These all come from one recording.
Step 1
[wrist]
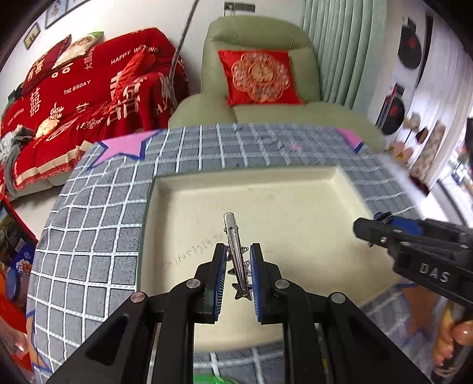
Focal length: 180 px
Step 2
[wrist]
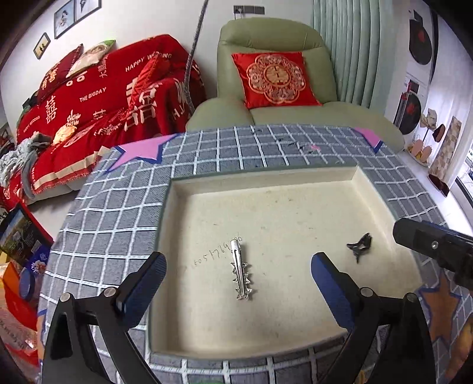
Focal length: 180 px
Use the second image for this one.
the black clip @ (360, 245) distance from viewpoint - 17.7 centimetres
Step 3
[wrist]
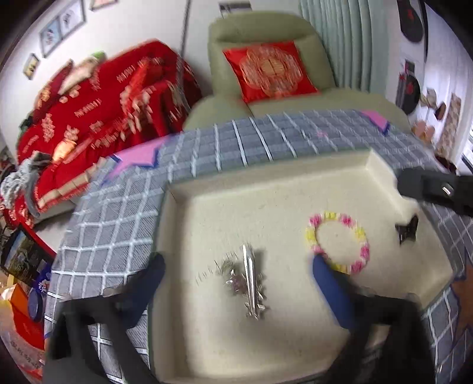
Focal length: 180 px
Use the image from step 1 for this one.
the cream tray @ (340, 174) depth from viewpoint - 26.6 centimetres
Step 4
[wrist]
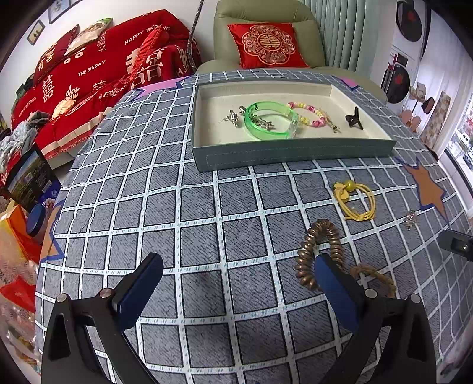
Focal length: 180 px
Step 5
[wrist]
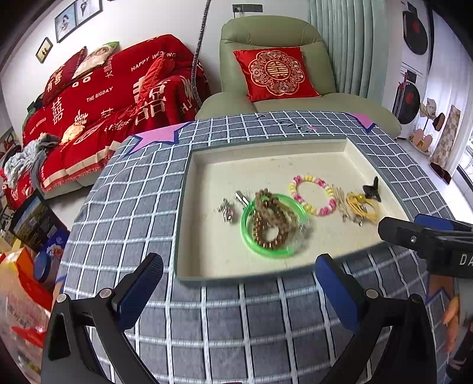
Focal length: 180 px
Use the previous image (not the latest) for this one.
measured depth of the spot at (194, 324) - 11.2 centimetres
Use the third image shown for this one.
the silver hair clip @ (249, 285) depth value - 14.1 centimetres
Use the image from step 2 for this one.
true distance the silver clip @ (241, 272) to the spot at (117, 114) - 118.1 centimetres
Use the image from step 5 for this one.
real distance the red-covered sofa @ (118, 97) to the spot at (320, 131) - 150.3 centimetres
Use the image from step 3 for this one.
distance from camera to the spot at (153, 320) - 10.8 centimetres
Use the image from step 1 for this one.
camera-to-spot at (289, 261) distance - 19.4 centimetres
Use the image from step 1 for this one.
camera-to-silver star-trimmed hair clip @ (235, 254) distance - 12.1 centimetres
